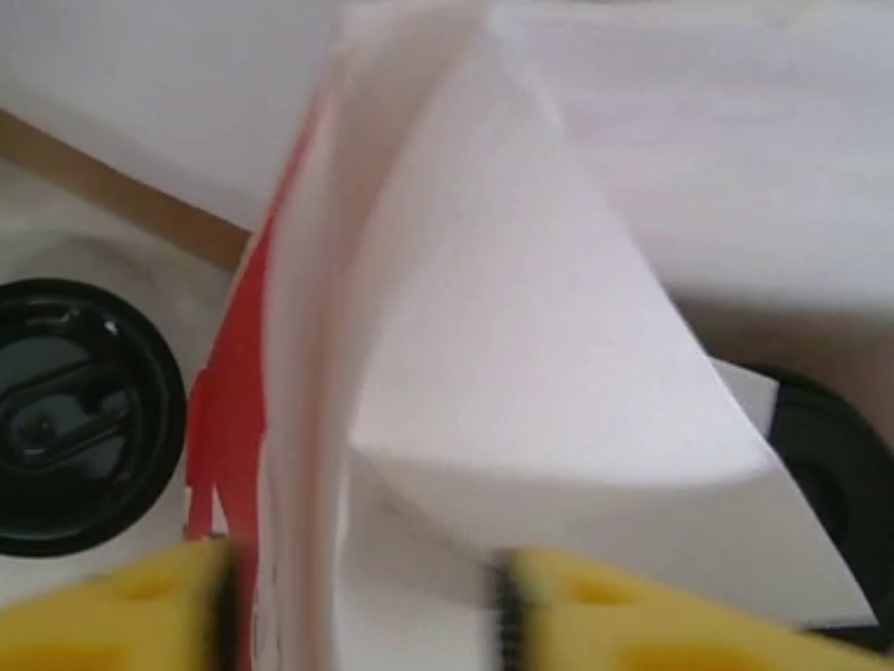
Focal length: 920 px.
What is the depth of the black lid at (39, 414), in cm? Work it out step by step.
Actual size ≈ 9.0 cm
Opposite edges: (39, 280), (39, 555)
Apparent size = 555 − 280 = 275 px
Distance = focal length × actual size / apparent size = 920 × 9.0 / 275 = 30.1 cm
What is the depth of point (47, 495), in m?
0.302
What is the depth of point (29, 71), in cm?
32.7
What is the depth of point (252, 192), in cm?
33.2
